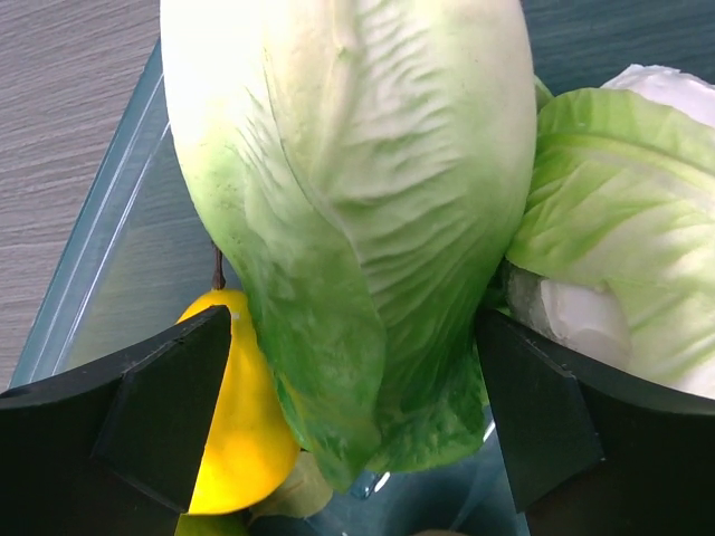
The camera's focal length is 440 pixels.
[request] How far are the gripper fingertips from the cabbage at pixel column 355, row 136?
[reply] 76 mm
